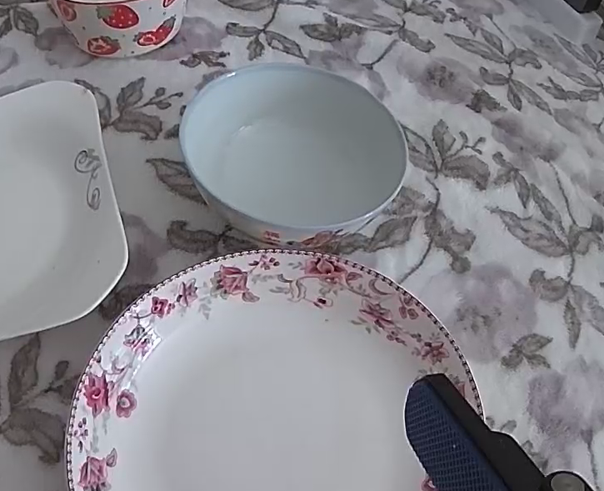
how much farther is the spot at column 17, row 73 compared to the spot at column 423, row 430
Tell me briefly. Just about 218 millimeters.
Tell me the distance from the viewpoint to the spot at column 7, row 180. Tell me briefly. Estimated at 269 millimeters.
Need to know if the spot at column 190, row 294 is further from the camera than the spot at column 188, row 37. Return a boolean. False
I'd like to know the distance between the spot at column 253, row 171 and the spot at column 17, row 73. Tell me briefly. I get 209 millimeters.
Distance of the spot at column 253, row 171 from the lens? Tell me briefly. Estimated at 279 millimeters.
